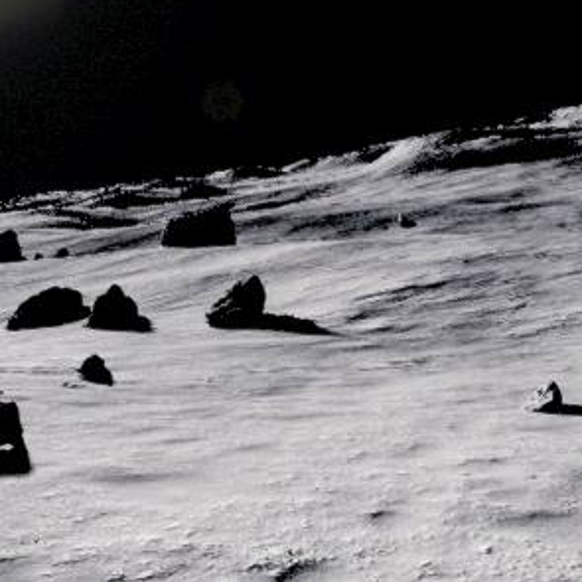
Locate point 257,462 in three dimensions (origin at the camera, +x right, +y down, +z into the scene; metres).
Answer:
(-0.37, 1.96, 8.10)

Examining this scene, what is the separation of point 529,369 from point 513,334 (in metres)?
5.61

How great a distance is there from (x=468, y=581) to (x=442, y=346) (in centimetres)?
1597

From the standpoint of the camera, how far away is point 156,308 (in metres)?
41.1

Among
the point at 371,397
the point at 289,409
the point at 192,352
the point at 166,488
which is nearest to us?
the point at 166,488

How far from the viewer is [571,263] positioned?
3536 cm

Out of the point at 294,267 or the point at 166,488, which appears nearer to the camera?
the point at 166,488

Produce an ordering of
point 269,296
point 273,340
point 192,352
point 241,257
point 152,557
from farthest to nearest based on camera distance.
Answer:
point 241,257
point 269,296
point 273,340
point 192,352
point 152,557

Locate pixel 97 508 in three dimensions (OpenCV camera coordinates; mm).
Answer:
(-1768, 1926, 6436)

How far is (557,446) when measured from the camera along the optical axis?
8.61 m

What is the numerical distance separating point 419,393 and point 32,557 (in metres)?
9.75

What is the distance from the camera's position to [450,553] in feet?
17.0

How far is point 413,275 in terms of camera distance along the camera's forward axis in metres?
37.8

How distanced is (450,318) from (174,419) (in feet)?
54.0

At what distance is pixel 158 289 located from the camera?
52.4m

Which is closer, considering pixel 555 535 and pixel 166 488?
pixel 555 535

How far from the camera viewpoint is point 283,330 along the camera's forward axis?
1044 inches

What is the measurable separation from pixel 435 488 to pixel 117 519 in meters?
3.10

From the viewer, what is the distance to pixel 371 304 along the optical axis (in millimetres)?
30567

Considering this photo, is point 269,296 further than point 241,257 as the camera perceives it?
No

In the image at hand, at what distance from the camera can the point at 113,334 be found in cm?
2976

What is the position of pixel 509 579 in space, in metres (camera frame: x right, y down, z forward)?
(1.49, 1.88, 4.67)

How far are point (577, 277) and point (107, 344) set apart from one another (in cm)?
2191
